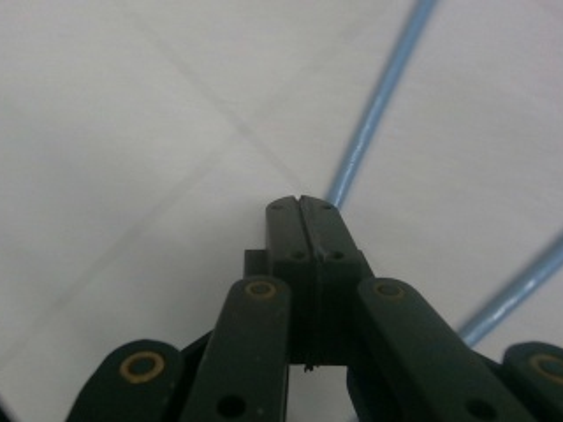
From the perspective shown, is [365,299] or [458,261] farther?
[458,261]

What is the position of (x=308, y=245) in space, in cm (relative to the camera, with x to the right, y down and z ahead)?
(0.5, 0.7, 7.8)

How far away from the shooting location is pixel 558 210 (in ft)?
0.370

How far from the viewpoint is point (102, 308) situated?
4.36 inches

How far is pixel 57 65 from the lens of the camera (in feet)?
0.383

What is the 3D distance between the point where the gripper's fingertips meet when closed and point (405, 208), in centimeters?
3.3

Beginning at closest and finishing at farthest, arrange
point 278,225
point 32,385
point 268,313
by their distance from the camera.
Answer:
1. point 268,313
2. point 278,225
3. point 32,385

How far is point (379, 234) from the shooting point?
4.42 inches

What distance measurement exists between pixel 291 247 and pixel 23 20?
117mm

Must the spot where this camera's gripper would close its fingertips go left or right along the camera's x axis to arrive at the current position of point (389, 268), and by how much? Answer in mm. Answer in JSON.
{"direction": "right", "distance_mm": 28}

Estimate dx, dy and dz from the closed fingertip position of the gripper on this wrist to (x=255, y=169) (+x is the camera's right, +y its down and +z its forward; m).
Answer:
(-0.011, -0.019, 0.001)

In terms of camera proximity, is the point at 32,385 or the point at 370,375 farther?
the point at 32,385

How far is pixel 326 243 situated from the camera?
0.078 meters

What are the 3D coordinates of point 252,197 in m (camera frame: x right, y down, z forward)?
(-0.009, -0.004, 0.113)

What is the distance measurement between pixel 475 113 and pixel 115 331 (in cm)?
12.4

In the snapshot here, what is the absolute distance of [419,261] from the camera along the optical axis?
0.112m

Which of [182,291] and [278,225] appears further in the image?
[182,291]

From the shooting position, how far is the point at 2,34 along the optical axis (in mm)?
118

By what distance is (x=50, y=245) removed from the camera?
11.2cm

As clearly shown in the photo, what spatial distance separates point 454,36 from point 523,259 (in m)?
0.069

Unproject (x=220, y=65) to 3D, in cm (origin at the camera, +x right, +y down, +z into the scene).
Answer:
(-1.9, -4.5, 11.7)

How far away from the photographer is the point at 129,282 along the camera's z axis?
11.1cm

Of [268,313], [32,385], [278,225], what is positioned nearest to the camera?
[268,313]

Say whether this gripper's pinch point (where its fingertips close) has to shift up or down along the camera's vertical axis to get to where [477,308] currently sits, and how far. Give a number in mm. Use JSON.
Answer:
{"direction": "down", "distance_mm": 21}

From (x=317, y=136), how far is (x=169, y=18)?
0.196ft

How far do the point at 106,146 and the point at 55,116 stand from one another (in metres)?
0.019

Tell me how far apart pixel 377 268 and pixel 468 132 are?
48mm
